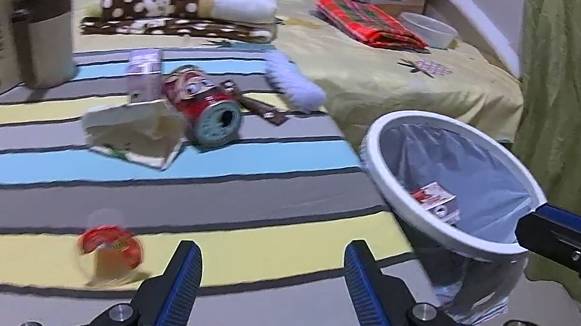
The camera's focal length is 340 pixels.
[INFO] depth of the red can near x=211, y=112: 28.5 centimeters.
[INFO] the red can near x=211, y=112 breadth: 4.3 centimeters.
